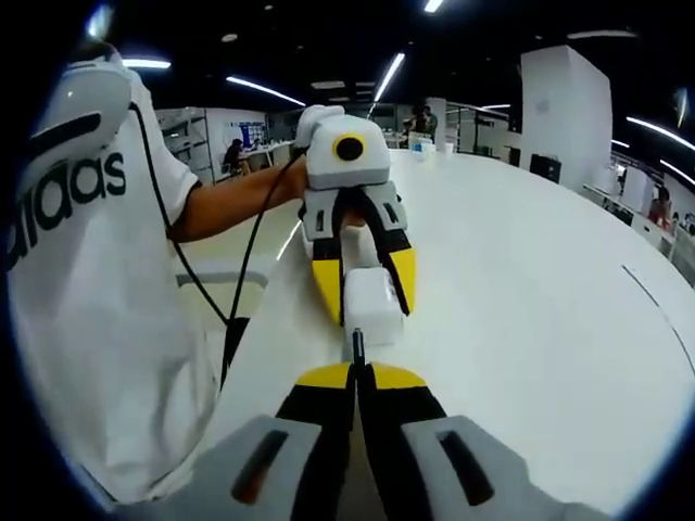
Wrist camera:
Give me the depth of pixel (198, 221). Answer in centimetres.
30.3 centimetres
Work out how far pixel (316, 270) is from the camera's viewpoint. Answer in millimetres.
178 millimetres
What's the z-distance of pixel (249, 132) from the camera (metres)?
5.084 metres
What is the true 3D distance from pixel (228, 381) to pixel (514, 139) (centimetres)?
400.0 centimetres
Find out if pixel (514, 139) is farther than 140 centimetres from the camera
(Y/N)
Y
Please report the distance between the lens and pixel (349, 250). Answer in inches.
10.7 inches
